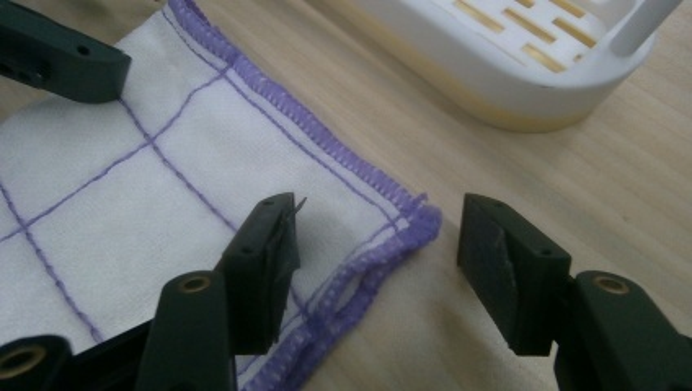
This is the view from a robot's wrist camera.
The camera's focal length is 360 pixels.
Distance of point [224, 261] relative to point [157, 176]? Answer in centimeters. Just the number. 7.6
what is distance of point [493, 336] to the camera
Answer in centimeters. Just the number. 10.2
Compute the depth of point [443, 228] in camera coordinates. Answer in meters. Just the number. 0.115
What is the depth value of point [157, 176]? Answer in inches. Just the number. 5.0
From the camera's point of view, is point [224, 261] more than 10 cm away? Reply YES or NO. NO
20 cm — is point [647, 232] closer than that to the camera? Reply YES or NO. YES
